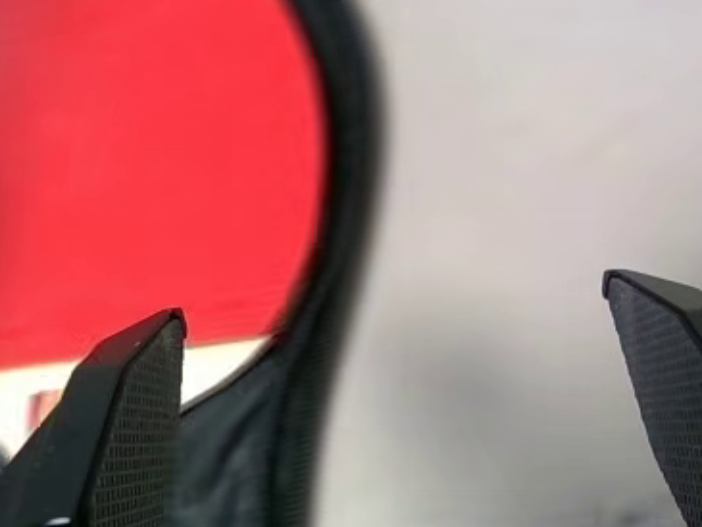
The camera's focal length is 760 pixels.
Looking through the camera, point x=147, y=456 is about 10.7 cm away.
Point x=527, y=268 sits 20.5 cm from the camera.
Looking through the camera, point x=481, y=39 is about 22.6 cm away.
